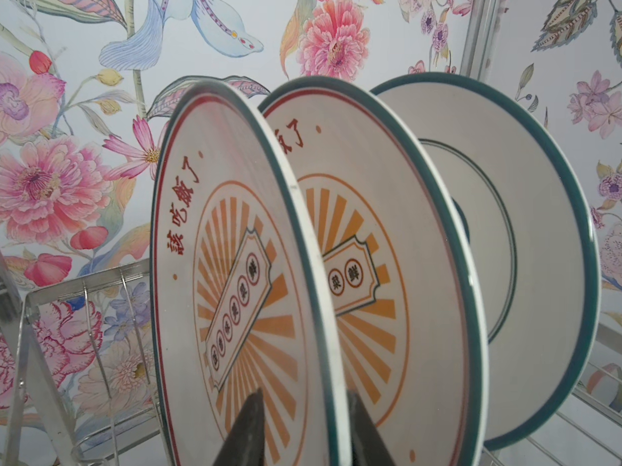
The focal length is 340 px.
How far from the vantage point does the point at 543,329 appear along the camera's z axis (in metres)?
0.151

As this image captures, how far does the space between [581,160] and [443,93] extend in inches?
21.07

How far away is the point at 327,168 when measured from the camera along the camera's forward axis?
0.160m

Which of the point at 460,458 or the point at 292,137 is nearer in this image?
the point at 460,458

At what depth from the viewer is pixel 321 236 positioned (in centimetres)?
17.7

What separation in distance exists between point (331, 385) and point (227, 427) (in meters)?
0.125

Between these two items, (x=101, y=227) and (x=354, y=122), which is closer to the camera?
(x=354, y=122)

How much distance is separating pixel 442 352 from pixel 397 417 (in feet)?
0.146

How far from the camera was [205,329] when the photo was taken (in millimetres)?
183

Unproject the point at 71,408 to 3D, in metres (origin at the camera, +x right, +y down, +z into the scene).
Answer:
(-0.324, 0.222, 0.461)

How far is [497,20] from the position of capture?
2.012 feet

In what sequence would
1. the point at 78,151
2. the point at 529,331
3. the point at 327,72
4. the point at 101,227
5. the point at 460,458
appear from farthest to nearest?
the point at 327,72 → the point at 101,227 → the point at 78,151 → the point at 529,331 → the point at 460,458

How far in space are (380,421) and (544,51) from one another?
0.662m

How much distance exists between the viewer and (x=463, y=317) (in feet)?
0.324

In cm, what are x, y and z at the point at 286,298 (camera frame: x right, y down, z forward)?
(-0.9, 2.1, 11.8)

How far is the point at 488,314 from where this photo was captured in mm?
183

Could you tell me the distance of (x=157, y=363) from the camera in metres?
0.218

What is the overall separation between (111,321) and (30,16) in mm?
336

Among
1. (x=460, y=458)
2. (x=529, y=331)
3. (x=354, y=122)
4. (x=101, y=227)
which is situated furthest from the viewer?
(x=101, y=227)

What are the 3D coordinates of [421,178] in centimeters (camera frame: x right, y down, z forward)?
(3.4, -1.6, 10.5)

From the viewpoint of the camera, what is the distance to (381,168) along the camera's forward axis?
0.415 ft

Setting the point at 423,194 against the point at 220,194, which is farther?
the point at 220,194

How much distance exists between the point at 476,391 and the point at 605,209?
629mm
